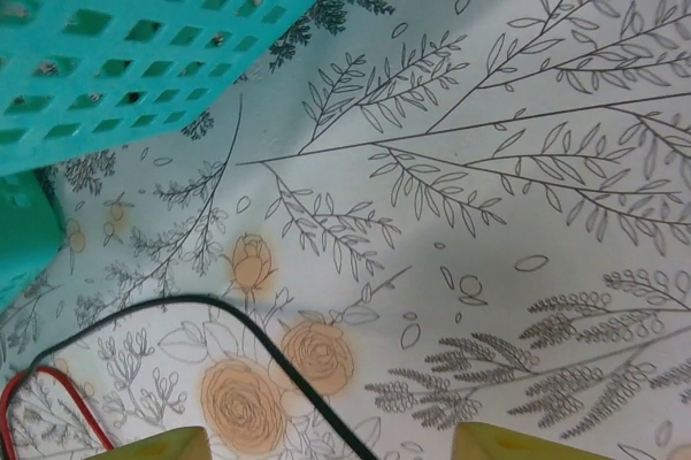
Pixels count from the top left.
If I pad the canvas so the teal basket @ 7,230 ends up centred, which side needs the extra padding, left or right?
Left.
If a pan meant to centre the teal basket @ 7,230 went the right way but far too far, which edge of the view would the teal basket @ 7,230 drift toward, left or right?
Right.
